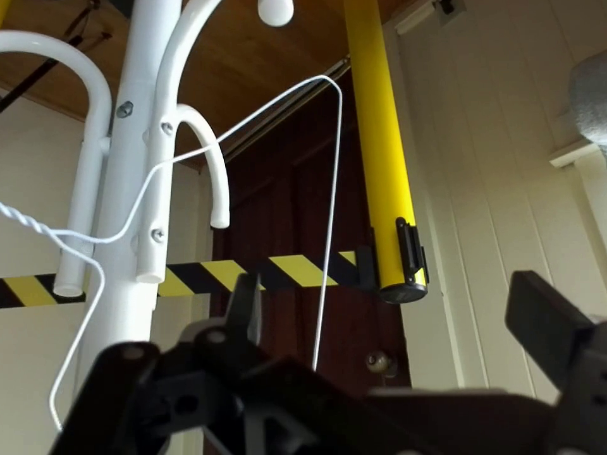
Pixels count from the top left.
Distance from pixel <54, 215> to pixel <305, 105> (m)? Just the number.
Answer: 1.00
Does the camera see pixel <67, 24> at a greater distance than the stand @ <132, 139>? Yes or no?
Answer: yes
